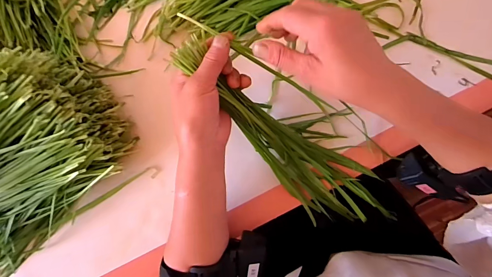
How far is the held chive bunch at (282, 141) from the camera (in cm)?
36.1
